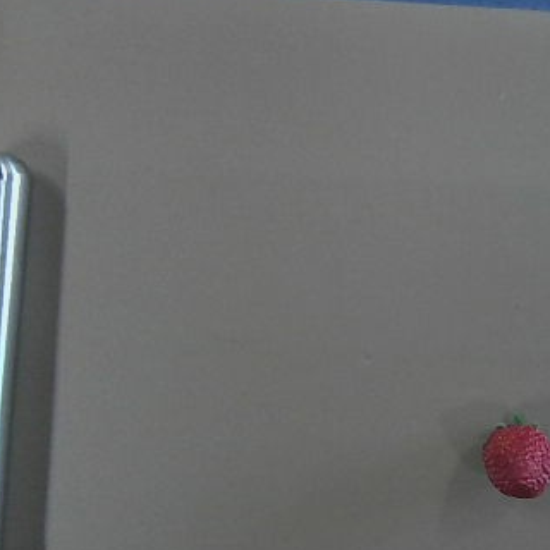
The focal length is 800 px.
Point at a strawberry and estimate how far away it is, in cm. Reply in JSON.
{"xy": [519, 456], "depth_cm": 32.5}
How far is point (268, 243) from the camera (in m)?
0.341
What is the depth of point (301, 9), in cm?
33.8
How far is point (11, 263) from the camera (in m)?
0.317
